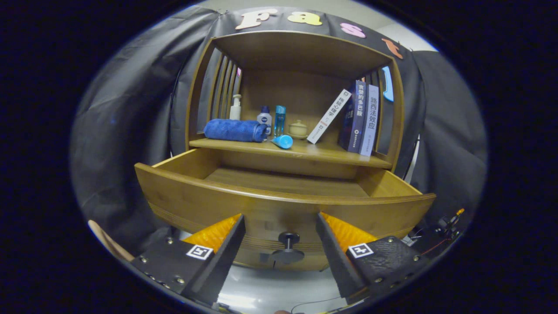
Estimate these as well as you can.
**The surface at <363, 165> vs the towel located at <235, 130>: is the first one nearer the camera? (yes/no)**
yes

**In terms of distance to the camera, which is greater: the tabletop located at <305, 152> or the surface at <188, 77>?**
surface at <188, 77>

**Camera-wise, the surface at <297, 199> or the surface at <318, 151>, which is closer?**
surface at <297, 199>

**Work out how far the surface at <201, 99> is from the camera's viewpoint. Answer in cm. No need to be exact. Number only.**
59

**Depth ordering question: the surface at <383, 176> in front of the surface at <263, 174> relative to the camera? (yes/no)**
yes

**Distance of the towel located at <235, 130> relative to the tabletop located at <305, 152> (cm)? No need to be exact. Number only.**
19

